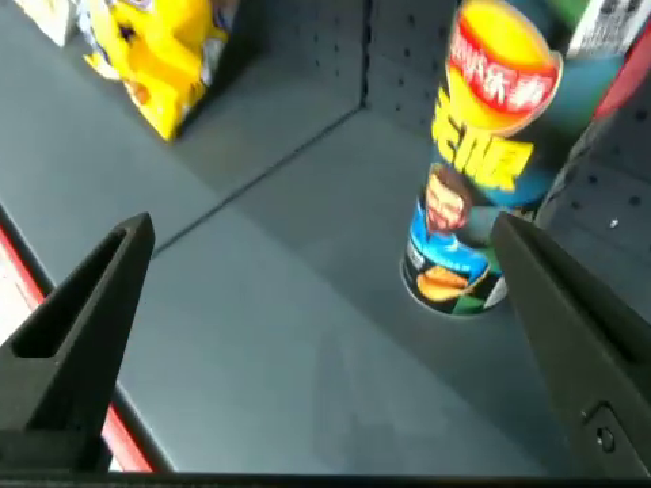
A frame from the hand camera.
- the standing can at x=471, y=176 camera range: 0.187 metres
- range to point x=14, y=368: 0.070 metres
- distance from the standing can at x=471, y=176 to point x=509, y=171: 0.015 metres
- deeper object, point x=254, y=300 vs point x=593, y=307: Point x=254, y=300
- point x=338, y=293 depth (from camera): 0.286 metres
- depth gap point x=414, y=29 vs point x=638, y=465: 0.247 metres
- range to point x=509, y=171: 0.176 metres
